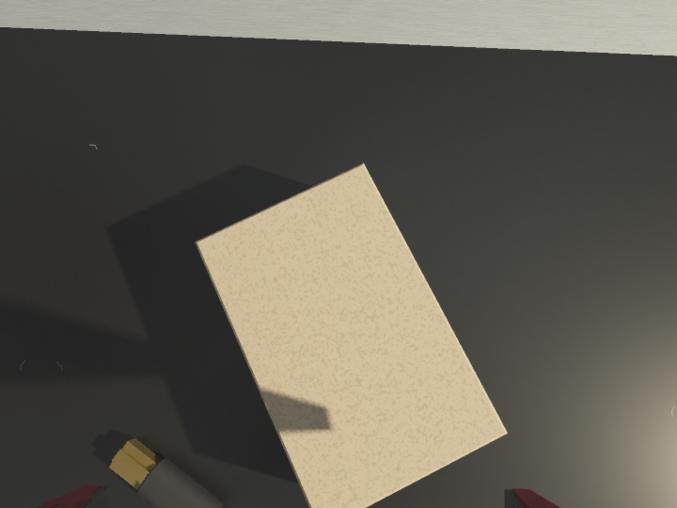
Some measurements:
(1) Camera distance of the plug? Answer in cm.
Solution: Estimated at 18.0 centimeters.
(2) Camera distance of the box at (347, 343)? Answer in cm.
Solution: Estimated at 15.7 centimeters.
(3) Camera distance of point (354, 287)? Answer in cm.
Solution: Estimated at 16.1 centimeters.
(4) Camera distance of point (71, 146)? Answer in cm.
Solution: Estimated at 22.4 centimeters.
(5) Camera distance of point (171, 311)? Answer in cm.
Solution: Estimated at 20.6 centimeters.
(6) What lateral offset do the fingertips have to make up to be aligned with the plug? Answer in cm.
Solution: Around 6.1 centimeters left.
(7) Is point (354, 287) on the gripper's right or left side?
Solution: Should be right.
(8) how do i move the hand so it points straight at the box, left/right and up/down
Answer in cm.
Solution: About 1.0 centimeters right and 2.7 centimeters up.
